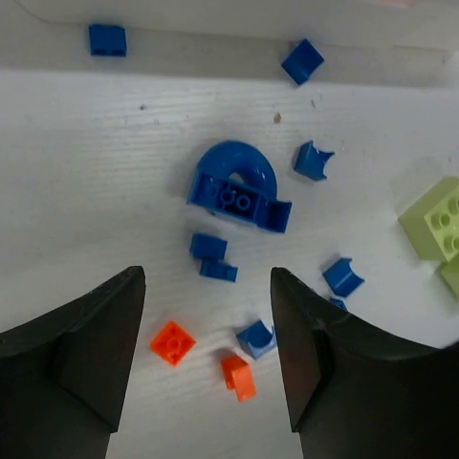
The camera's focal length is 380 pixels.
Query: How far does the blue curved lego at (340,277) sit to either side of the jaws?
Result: It comes to 68 mm to the right.
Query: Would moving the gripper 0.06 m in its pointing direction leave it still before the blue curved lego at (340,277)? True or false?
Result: False
